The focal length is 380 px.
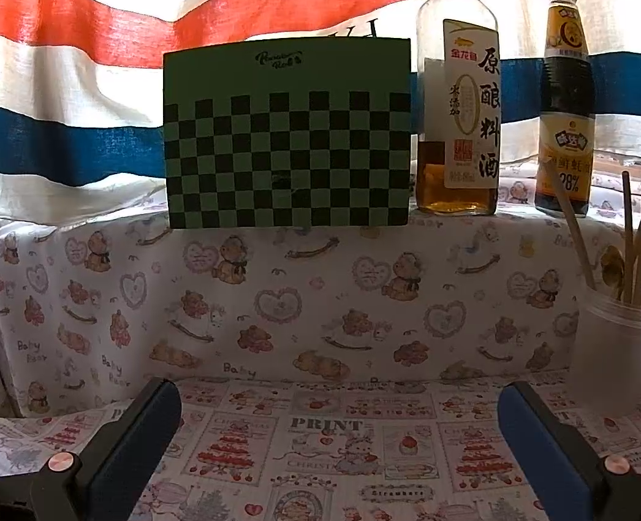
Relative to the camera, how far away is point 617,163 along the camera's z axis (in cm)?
40.3

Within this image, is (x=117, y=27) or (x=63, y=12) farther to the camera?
(x=117, y=27)

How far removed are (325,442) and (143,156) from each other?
29.2 centimetres

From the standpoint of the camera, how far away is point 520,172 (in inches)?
13.61

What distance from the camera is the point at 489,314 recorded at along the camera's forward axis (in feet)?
0.960

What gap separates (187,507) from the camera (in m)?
0.181

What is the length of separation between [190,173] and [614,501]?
0.277 meters

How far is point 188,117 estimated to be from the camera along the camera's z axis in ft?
0.781

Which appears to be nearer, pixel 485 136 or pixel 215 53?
pixel 215 53

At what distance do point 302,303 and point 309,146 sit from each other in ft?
0.387

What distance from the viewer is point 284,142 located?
24.2cm

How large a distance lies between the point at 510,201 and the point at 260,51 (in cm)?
29.5

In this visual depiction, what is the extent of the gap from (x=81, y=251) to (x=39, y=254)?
0.060 m

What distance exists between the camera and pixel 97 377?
0.324m

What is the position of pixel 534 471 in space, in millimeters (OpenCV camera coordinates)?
(54, 53, 73)

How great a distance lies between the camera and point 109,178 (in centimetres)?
32.1

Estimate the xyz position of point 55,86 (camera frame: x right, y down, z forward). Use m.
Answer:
(-0.250, -0.165, 0.261)

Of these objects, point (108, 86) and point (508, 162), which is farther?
point (508, 162)

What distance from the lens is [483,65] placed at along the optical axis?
0.254m

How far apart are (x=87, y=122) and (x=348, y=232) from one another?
25.8 centimetres

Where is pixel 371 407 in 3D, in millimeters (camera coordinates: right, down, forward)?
(41, 118, 285)

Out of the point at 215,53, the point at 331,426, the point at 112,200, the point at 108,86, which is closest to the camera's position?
the point at 215,53

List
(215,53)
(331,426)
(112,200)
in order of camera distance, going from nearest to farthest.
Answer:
1. (215,53)
2. (331,426)
3. (112,200)
